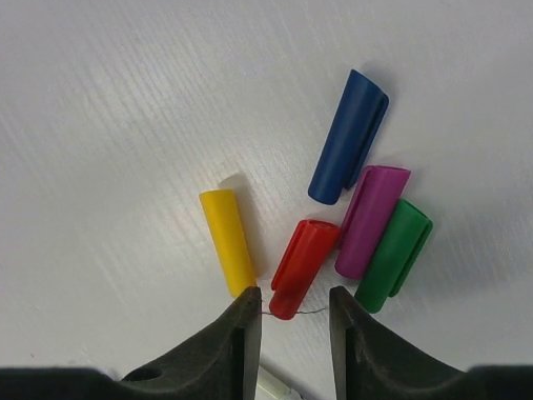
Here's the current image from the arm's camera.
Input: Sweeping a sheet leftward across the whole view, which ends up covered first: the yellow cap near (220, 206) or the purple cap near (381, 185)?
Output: the purple cap
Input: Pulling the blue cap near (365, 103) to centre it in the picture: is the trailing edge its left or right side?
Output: right
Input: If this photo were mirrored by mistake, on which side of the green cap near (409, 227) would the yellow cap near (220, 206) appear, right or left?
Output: right
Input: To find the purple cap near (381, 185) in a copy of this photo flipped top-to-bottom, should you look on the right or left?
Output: right
